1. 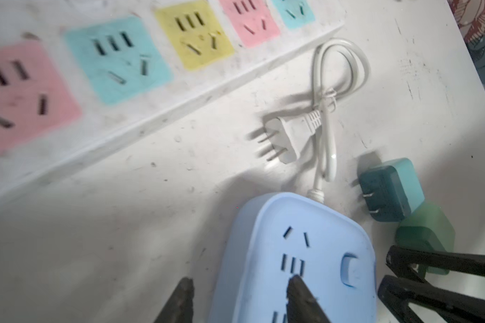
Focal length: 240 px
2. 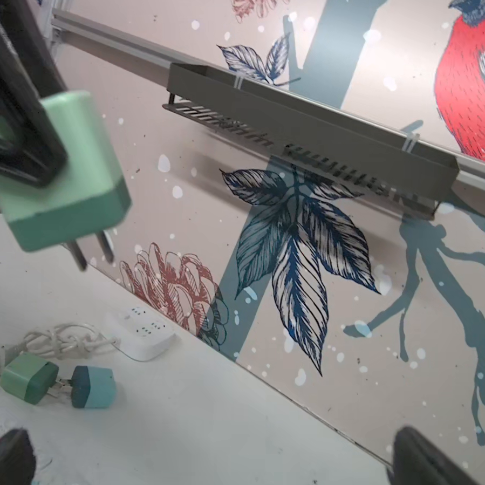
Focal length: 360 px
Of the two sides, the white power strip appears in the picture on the left.
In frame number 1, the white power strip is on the left.
